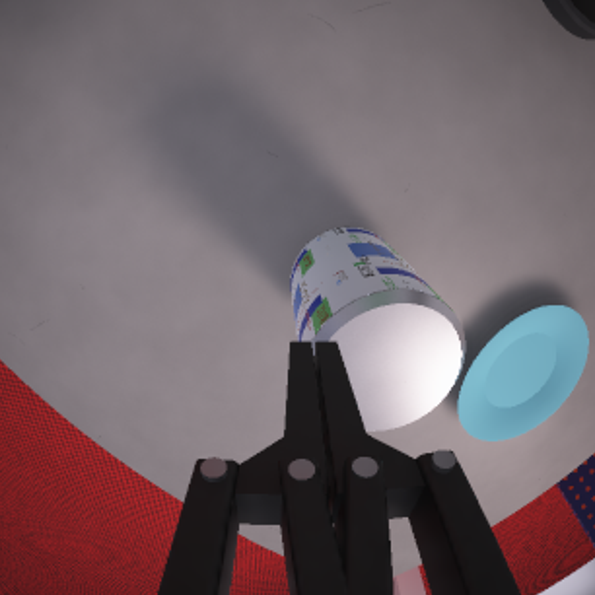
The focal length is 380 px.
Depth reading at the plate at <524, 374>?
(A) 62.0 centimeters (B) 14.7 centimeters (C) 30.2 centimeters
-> C
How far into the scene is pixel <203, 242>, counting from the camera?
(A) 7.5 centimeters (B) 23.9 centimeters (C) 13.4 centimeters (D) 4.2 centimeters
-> B
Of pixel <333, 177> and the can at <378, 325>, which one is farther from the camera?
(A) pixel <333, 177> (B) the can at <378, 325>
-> A
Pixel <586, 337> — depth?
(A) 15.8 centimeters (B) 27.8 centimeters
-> B
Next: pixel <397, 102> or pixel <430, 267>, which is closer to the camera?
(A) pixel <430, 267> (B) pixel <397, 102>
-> B
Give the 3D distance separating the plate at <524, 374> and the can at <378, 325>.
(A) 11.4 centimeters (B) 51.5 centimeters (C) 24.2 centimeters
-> C
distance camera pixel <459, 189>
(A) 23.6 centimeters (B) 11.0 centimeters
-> A
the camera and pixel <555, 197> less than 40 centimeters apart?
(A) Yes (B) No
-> A
